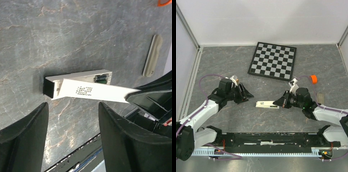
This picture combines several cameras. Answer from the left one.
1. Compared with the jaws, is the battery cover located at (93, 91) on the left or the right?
My answer: right.
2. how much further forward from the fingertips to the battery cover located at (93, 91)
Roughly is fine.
63 mm from the fingertips.
